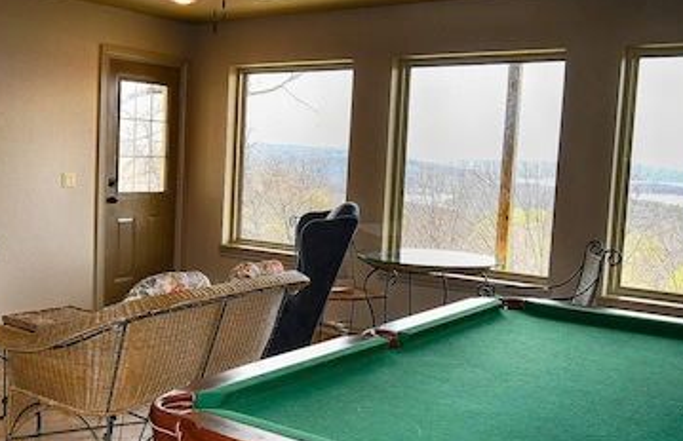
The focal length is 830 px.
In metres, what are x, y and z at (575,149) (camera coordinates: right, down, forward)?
(1.55, -0.47, 5.68)

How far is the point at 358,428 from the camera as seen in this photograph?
1.76 metres

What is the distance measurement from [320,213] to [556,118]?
5.76ft

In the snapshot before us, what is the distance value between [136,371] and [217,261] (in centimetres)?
428

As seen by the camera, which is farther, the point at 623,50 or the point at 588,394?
the point at 623,50

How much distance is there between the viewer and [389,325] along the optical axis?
2575 millimetres

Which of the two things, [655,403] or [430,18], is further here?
[430,18]

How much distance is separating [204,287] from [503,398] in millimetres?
1564

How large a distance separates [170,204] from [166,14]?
1.67 meters

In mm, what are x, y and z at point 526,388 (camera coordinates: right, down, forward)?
(469, 431, 2140)

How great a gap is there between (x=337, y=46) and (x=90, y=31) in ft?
6.50

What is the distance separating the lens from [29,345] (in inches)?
121

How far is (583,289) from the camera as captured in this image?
194 inches

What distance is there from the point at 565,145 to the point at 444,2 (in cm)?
139

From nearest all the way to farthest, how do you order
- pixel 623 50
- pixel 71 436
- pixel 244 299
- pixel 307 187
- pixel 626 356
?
pixel 626 356
pixel 244 299
pixel 71 436
pixel 623 50
pixel 307 187

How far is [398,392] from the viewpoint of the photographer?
2.03 metres

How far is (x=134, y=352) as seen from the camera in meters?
3.12

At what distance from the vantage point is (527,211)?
19.7 feet

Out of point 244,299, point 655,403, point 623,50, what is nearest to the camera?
point 655,403

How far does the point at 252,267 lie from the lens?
3.66m

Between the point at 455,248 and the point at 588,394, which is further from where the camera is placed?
the point at 455,248

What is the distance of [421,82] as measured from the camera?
6.48 m

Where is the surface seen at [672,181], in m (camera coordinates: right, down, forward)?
(2.10, -0.24, 5.48)
